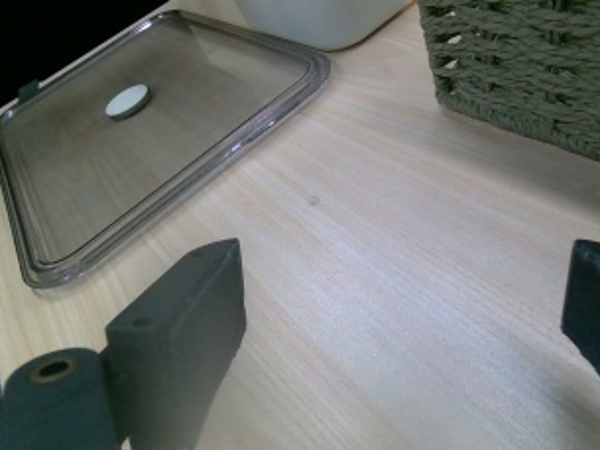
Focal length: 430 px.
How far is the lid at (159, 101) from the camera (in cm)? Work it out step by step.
Physical size ≈ 20.4 cm
Edge pixels: (10, 215), (250, 33)
Size in pixels = √((250 − 10)² + (215 − 33)²) = 301 px
Distance from the camera = focal length × physical size / size in pixels = 430 × 20.4 / 301 = 29.1 cm
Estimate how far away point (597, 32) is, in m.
0.127
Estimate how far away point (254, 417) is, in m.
0.140
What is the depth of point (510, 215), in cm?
15.7
